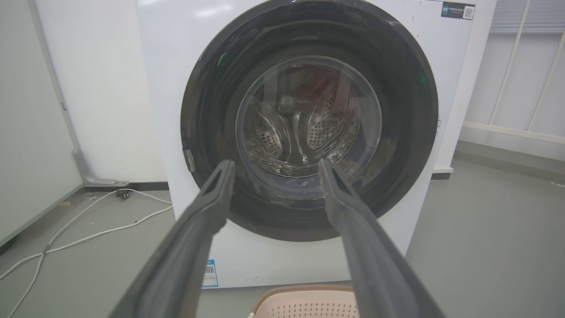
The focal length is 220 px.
Of the point at (310, 243) and the point at (507, 109), the more remote from the camera is the point at (507, 109).
The z-distance from the camera to the point at (470, 201) is 102.5 centimeters.
The distance from the camera to the point at (195, 127) is 39.2 centimeters.
